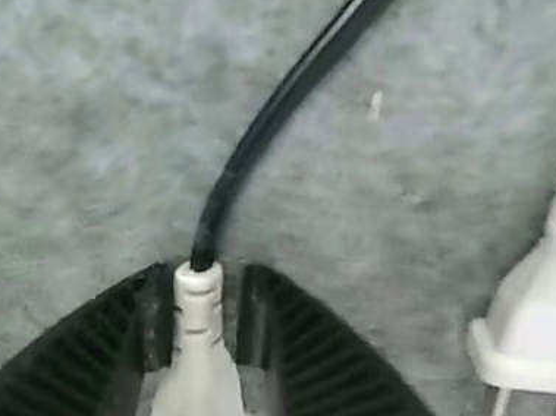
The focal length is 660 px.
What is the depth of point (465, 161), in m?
0.113
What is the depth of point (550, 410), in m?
0.136
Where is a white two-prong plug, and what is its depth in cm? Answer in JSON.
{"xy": [194, 393], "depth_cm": 12.5}
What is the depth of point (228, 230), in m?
0.125
